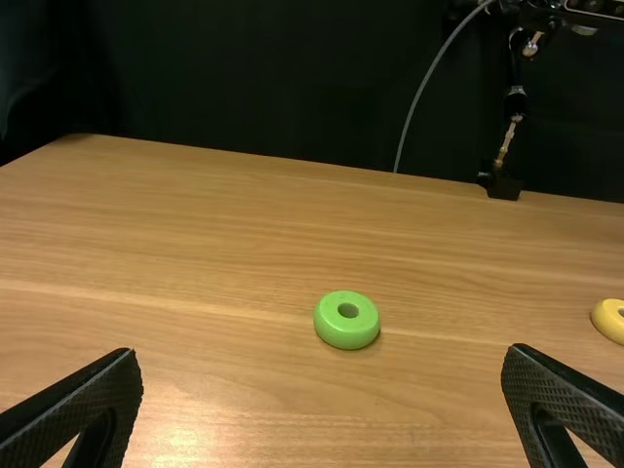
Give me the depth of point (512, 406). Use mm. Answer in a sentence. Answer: It's 78 millimetres away.
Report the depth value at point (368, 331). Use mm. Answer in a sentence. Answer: That's 286 millimetres.
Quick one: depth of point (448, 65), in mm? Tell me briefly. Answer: Estimated at 624 millimetres.
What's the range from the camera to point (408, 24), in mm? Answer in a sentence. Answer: It's about 598 millimetres away.
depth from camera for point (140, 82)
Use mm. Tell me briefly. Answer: Roughly 669 millimetres from the viewpoint.
